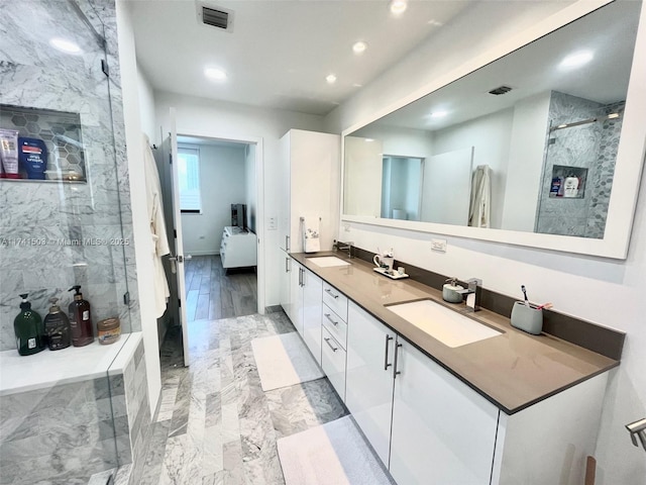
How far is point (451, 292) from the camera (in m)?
1.579
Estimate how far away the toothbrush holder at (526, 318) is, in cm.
120.7
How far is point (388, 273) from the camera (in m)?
2.090
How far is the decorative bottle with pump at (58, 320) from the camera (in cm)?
148.2
